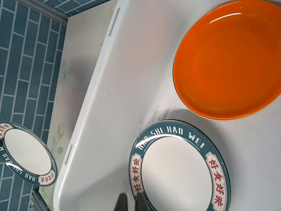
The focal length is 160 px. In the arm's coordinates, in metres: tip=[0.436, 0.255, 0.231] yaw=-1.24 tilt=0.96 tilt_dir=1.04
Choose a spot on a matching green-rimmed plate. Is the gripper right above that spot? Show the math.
Matching green-rimmed plate: pixel (178, 182)
Spot straight below the gripper: (218, 167)
Error right in the image ≈ -0.072 m
Error up in the image ≈ -0.031 m
Image right, in the arm's axes = (cos(yaw), sin(yaw)) = (cos(-1.24), sin(-1.24)) = (0.325, -0.946)
Image up, in the arm's axes = (-sin(yaw), cos(yaw)) = (0.946, 0.325)
Move = error right × image right + error up × image up = -0.072 × (0.325, -0.946) + (-0.031) × (0.946, 0.325) = (-0.053, 0.058) m
Goal = tip + move = (0.436, 0.255) + (-0.053, 0.058) = (0.383, 0.313) m
Distance to move = √((-0.053)² + 0.058²) = 0.079 m
Lined up (within 0.02 m)? 0.079 ≥ 0.02, so no
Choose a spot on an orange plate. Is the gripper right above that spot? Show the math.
Orange plate: pixel (236, 59)
Spot straight below the gripper: (218, 167)
Error right in the image ≈ 0.040 m
Error up in the image ≈ 0.138 m
Image right, in the arm's axes = (cos(yaw), sin(yaw)) = (cos(-1.24), sin(-1.24)) = (0.325, -0.946)
Image up, in the arm's axes = (-sin(yaw), cos(yaw)) = (0.946, 0.325)
Move = error right × image right + error up × image up = 0.040 × (0.325, -0.946) + 0.138 × (0.946, 0.325) = (0.144, 0.007) m
Goal = tip + move = (0.436, 0.255) + (0.144, 0.007) = (0.580, 0.262) m
Distance to move = √(0.144² + 0.007²) = 0.144 m
Lined up (within 0.02 m)? 0.144 ≥ 0.02, so no
